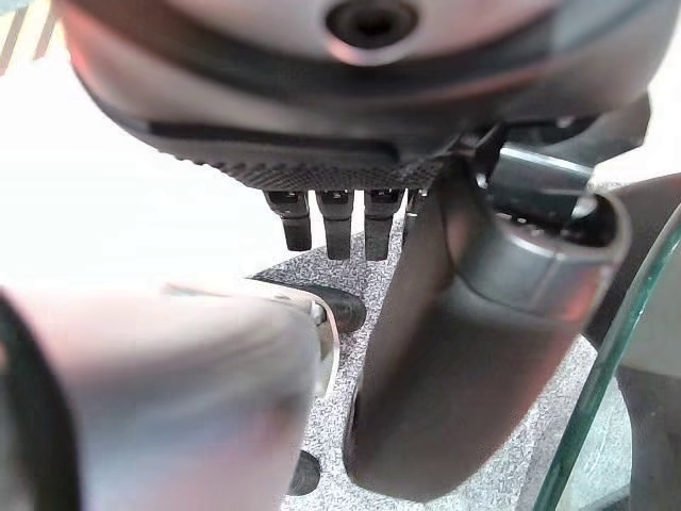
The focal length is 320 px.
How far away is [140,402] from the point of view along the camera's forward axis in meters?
0.084

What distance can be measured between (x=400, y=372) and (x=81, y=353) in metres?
0.083

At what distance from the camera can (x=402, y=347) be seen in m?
0.070

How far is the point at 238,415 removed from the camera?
0.104 m

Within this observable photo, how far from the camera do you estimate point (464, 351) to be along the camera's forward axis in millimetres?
62

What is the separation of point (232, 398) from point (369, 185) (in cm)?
8.0

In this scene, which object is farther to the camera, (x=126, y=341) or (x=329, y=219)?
(x=329, y=219)

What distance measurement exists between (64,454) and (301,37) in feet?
0.318

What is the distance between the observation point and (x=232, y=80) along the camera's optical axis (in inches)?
1.81

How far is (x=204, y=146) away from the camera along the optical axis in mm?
57

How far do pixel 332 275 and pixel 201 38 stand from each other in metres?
0.543

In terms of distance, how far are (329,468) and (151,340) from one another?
0.565 metres

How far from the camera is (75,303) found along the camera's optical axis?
4.03 inches

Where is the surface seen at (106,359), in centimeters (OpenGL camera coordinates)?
(-6.7, -2.4, -8.6)

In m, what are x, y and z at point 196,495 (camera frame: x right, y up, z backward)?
(-0.040, -0.056, -0.080)

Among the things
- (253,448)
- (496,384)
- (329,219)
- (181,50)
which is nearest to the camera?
(181,50)

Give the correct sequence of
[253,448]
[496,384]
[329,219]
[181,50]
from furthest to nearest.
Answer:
[329,219], [253,448], [496,384], [181,50]

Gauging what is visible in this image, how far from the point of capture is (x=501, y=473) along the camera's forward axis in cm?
55.6

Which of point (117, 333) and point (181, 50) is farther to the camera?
point (117, 333)

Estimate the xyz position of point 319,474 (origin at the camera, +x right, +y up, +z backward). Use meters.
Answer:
(-0.064, -0.350, -0.549)

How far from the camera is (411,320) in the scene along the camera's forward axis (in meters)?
0.066

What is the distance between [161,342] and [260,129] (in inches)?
3.13

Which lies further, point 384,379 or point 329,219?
point 329,219
